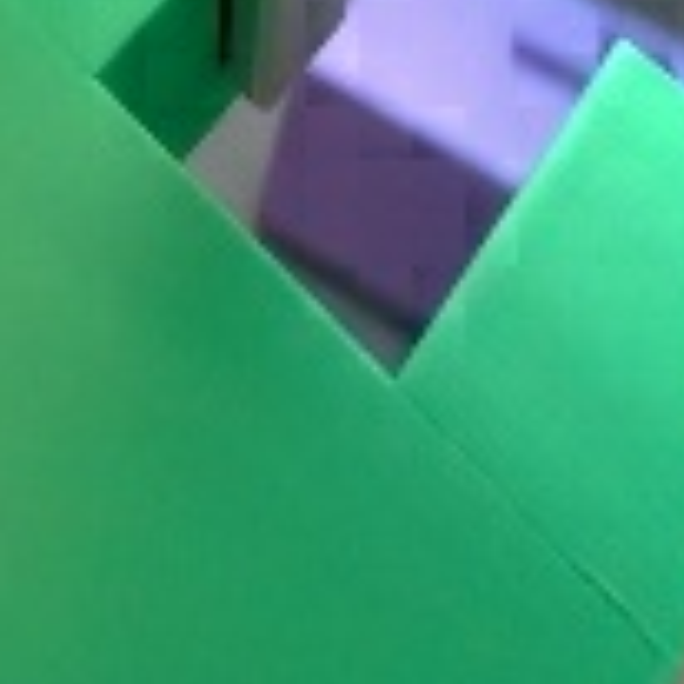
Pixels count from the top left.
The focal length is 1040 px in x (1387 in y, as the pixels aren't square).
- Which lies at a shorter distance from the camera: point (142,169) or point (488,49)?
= point (142,169)
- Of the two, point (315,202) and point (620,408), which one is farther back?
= point (315,202)
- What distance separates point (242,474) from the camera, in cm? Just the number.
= 9.9
